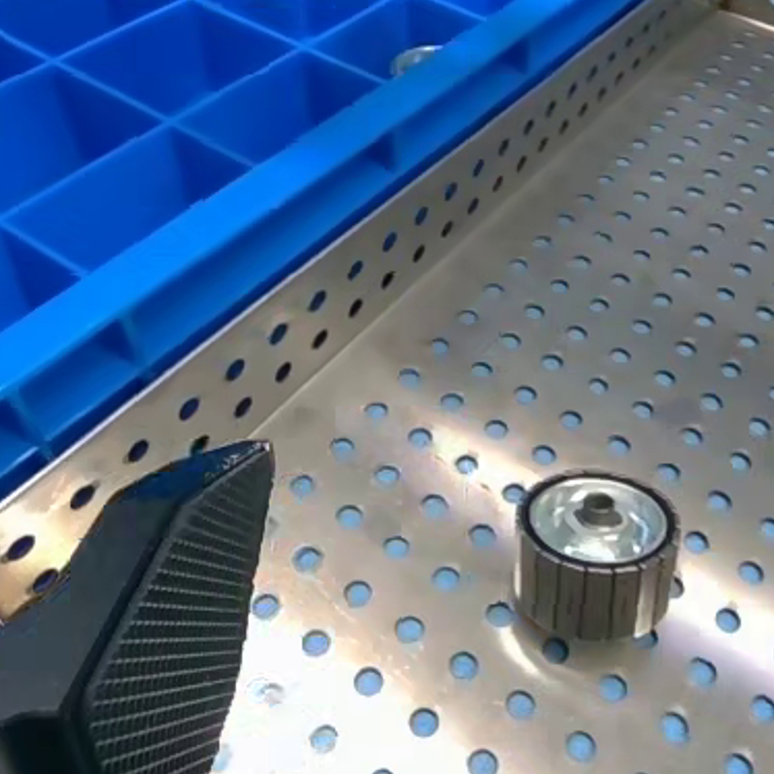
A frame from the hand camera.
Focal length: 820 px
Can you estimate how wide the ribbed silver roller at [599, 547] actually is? roughly 35 millimeters
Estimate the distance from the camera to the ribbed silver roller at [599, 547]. roughly 183 millimeters
